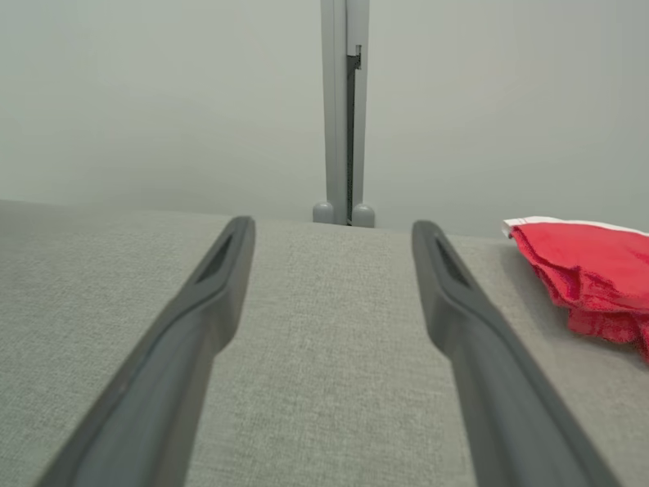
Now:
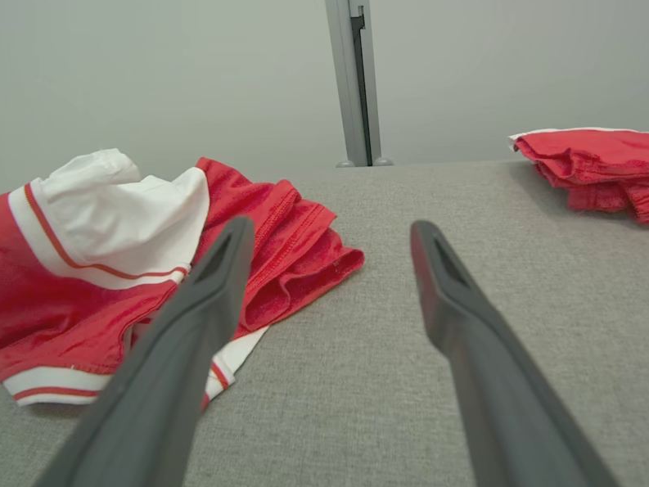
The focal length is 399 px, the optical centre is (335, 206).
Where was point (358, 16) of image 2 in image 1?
[355, 55]
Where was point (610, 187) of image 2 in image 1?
[621, 317]
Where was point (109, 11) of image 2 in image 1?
[86, 11]
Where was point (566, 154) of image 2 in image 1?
[575, 271]
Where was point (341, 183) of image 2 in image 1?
[310, 250]
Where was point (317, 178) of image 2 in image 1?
[283, 239]
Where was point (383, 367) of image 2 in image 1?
out of view
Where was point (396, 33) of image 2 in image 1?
[393, 78]
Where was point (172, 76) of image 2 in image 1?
[147, 89]
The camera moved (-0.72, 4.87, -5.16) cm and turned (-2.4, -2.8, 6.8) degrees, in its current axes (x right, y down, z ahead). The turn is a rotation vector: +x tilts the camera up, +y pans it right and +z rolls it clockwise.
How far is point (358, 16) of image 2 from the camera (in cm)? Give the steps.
In image 1: (355, 55)
Lens distortion: small
Without the rotation = (355, 55) rotated by (2.4, 2.8, -6.8) degrees = (356, 33)
Shift in y = 33 − 16 = 17 px
Pixels from centre = 33 − 206 = -173 px
Depth = (focal length × move down − pixels from centre × move ahead) / shift = (399 × 4.87 − (-173) × (-5.16)) / 17 = (1943.13 − 892.68) / 17 = 1050.45 / 17 = 61.8 cm
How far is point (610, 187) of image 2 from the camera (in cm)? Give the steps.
In image 1: (621, 317)
Lens distortion: small
Without the rotation = (621, 317) rotated by (2.4, 2.8, -6.8) degrees = (659, 266)
Shift in y = 266 − 187 = 79 px
Pixels from centre = 266 − 206 = 60 px
Depth = (focal length × move down − pixels from centre × move ahead) / shift = (399 × 4.87 − 60 × (-5.16)) / 79 = (1943.13 − (-309.6)) / 79 = 2252.73 / 79 = 28.5 cm
